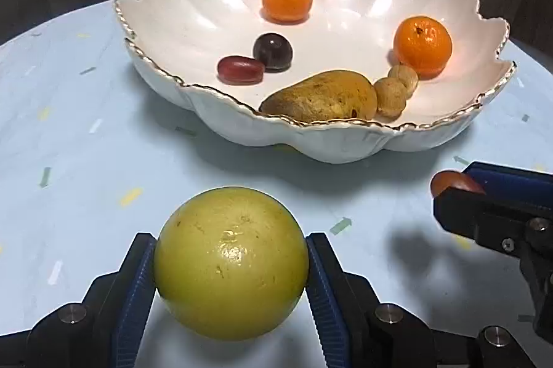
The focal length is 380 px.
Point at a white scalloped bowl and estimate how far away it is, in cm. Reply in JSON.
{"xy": [191, 15], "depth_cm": 30.7}
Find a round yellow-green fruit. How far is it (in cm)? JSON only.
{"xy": [232, 259], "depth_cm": 9.1}
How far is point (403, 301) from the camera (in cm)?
16.0
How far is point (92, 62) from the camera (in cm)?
30.7
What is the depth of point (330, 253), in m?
0.10
